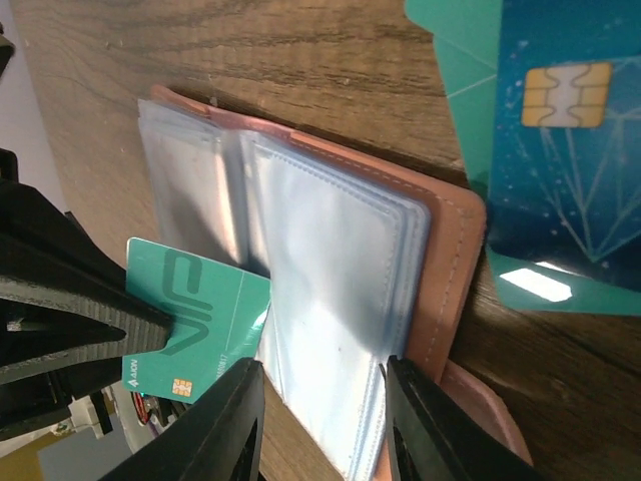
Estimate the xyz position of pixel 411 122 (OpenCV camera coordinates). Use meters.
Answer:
(0.019, -0.024, 0.081)

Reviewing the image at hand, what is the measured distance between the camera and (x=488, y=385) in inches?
3.30

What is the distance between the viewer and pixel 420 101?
0.078 metres

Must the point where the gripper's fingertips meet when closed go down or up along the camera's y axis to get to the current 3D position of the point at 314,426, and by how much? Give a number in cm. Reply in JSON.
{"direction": "down", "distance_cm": 3.0}

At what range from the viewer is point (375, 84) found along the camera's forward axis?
8.5 cm

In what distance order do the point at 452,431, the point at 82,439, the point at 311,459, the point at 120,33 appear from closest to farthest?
1. the point at 452,431
2. the point at 311,459
3. the point at 120,33
4. the point at 82,439

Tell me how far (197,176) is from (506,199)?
0.363ft

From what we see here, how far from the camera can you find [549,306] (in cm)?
6.8

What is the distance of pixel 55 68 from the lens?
347mm

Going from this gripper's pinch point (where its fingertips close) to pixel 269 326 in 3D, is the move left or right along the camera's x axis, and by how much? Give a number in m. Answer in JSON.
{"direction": "left", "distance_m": 0.020}

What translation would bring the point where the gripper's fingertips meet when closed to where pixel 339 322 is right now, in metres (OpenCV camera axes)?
(0.004, -0.012, 0.013)

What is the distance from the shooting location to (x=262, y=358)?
15.8cm

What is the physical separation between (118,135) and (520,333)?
0.259 meters

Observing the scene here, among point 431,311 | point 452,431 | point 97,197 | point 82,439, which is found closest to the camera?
point 452,431

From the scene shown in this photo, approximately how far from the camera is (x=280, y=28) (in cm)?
10.3

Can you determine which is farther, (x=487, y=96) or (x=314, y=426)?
(x=314, y=426)

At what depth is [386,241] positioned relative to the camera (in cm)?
8.7

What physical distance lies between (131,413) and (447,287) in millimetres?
719

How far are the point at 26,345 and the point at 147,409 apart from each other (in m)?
0.295

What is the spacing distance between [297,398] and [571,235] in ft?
0.352

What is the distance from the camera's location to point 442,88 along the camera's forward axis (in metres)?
0.073

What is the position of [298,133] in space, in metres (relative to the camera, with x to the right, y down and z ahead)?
(-0.005, -0.029, 0.107)

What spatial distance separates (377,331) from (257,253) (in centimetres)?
5.6

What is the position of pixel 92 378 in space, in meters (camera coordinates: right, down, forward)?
(-0.223, 0.136, 0.382)

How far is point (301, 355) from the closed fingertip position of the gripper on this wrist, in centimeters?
3.6

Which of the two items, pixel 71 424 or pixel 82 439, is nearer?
pixel 71 424

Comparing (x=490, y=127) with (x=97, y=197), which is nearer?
(x=490, y=127)
